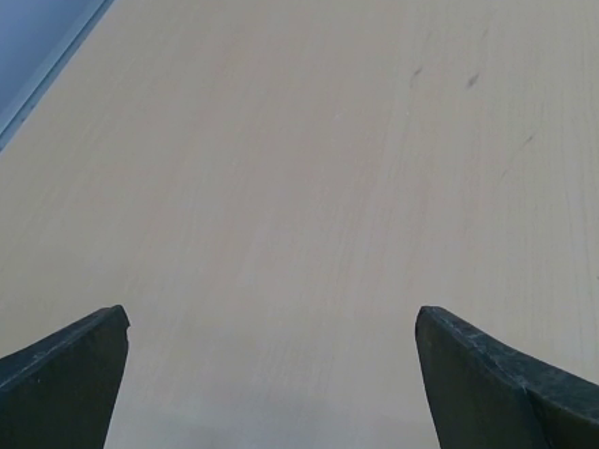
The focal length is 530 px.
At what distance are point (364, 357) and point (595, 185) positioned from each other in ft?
0.52

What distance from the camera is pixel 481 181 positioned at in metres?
0.28

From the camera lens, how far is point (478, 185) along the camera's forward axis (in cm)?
28.1

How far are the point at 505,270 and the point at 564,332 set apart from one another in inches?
1.48

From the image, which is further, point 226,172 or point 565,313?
point 226,172

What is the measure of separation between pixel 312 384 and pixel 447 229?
0.340 ft

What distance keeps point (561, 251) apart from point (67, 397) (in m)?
0.23

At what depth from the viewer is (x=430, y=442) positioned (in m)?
0.20

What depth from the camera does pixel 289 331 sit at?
9.16 inches

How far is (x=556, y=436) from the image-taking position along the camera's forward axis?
0.07 meters

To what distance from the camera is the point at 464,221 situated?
0.877ft

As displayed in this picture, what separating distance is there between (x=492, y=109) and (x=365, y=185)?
0.10 m

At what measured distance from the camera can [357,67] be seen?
0.34m

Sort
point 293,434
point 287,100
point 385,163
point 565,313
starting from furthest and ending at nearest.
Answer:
point 287,100
point 385,163
point 565,313
point 293,434

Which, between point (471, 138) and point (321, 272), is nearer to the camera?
point (321, 272)

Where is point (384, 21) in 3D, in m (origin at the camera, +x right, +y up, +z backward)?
(0.057, 0.136, -0.366)

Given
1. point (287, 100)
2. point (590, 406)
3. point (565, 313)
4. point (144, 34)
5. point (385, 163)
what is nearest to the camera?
point (590, 406)

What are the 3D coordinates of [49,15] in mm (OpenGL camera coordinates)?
(-182, 152, -393)

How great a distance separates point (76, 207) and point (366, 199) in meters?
0.15

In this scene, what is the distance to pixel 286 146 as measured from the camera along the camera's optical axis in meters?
0.30

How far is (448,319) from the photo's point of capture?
13.0 cm

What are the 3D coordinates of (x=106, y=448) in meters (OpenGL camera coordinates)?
(-0.076, -0.088, -0.203)

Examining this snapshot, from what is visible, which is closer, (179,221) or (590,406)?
(590,406)
